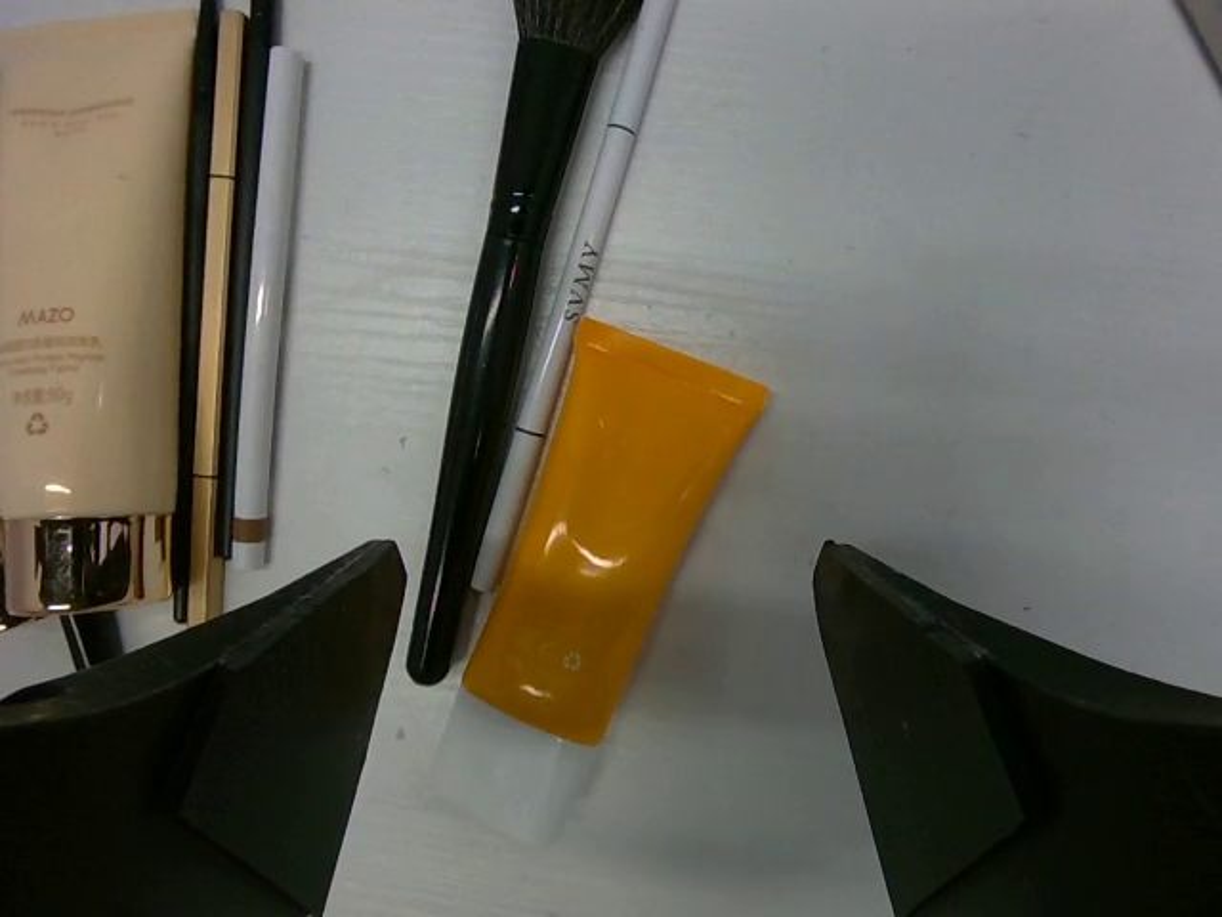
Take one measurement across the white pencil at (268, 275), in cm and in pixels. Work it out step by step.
True size ≈ 12.8 cm
Opposite edges: (247, 568), (286, 48)
Apparent size = √((286 − 247)² + (568 − 48)²) = 521 px
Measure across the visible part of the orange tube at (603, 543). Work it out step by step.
True size ≈ 9.0 cm
Opposite edges: (534, 725), (677, 352)
Apparent size = √((677 − 534)² + (725 − 352)²) = 399 px
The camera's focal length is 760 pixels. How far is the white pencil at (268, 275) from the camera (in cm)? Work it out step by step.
Distance from the camera = focal length × true size ÷ apparent size = 760 × 12.8 ÷ 521 = 18.7 cm
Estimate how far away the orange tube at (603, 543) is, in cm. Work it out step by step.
Distance from the camera = focal length × true size ÷ apparent size = 760 × 9.0 ÷ 399 = 17.1 cm
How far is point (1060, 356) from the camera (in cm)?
17.1
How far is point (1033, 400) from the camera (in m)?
0.171
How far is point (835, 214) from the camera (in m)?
0.173
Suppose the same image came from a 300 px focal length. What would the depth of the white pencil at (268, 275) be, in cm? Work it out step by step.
Distance from the camera = focal length × true size ÷ apparent size = 300 × 12.8 ÷ 521 = 7.4 cm
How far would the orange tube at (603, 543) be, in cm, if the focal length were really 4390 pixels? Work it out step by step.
Distance from the camera = focal length × true size ÷ apparent size = 4390 × 9.0 ÷ 399 = 99.0 cm
